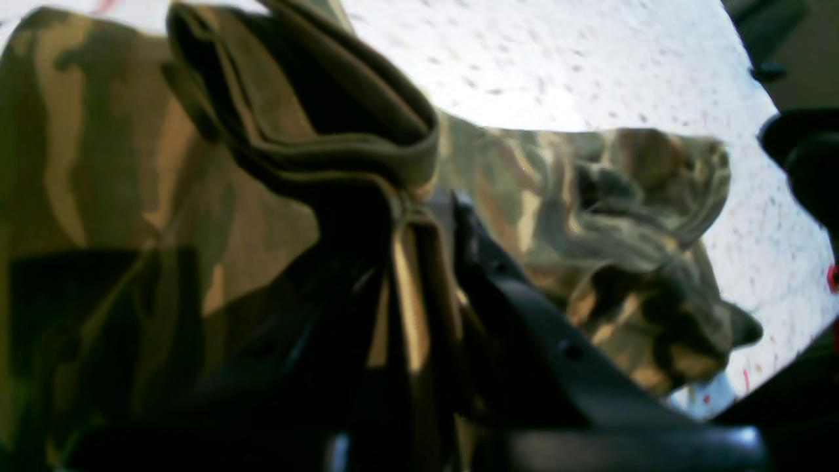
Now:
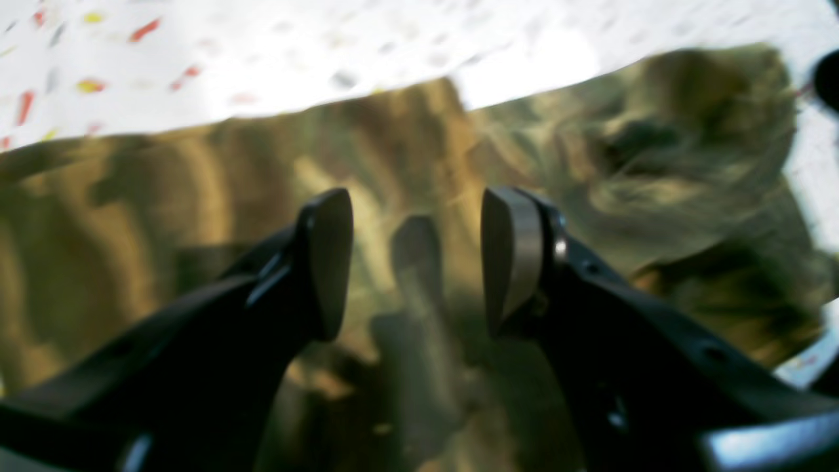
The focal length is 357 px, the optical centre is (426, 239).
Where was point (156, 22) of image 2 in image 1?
out of view
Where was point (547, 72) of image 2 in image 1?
[549, 117]
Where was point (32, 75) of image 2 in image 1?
out of view
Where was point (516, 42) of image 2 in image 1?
[530, 88]
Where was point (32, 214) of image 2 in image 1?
[127, 89]
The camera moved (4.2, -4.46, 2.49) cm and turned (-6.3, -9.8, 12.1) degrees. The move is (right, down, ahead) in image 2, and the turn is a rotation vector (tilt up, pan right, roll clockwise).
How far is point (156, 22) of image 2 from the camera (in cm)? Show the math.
In image 1: out of view, so can't triangulate
Depth by eye ~ 19.0 cm
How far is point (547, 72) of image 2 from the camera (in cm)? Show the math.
In image 1: (549, 117)
Lens distortion: small
Corrected for the turn = (549, 117) rotated by (6.3, 9.8, -12.1) degrees = (593, 27)
Parallax in x = 593 - 547 = 46 px
Pixels from centre = 593 - 426 = 167 px
Depth = (focal length * move right - pixels from centre * move ahead) / parallax = (357 * 4.2 - 167 * 2.49) / 46 = (1499.4 - 415.83) / 46 = 1083.57 / 46 = 23.6 cm
